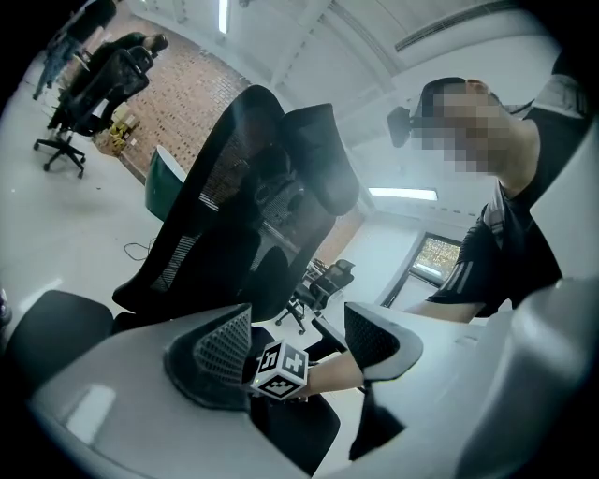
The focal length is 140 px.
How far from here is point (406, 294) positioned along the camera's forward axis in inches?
81.09

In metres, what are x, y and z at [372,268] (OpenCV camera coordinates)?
(1.383, 0.580, 2.488)

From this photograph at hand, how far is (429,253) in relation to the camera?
2072 mm

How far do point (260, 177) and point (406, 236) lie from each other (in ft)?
9.63

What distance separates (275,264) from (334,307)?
8.533ft

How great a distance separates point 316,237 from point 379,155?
7.700ft

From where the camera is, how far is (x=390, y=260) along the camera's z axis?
232.3cm

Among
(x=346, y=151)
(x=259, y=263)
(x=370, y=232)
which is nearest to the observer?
(x=259, y=263)

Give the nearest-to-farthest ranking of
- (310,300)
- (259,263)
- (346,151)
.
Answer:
1. (259,263)
2. (310,300)
3. (346,151)

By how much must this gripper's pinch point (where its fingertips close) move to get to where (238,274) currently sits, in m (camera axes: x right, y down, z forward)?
(-0.158, 0.033, 0.209)

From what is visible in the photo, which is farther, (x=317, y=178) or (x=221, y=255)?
(x=317, y=178)

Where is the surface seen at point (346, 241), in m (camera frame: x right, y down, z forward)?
(1.110, 0.077, 3.279)

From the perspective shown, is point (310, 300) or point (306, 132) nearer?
point (306, 132)

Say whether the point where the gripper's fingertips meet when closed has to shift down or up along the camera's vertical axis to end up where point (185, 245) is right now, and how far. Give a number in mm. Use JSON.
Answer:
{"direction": "up", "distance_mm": 41}

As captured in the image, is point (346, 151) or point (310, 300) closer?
point (310, 300)

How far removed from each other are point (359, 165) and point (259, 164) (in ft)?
8.81

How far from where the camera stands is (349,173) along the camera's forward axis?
16.89 inches

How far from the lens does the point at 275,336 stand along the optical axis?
1.31 m

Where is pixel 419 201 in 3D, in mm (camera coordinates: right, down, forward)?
(2228, -693, 2132)

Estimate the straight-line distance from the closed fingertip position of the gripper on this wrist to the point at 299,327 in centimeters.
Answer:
207.1

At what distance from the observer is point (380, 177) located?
2.31 metres

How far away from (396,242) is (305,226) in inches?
105.90

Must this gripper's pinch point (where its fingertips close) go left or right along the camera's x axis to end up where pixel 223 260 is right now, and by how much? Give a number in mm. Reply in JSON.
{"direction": "left", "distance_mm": 174}

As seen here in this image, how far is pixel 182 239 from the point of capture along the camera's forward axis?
20.8 centimetres

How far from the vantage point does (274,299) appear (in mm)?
445

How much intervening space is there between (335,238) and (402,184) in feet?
5.69

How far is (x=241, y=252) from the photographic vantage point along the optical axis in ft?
1.00
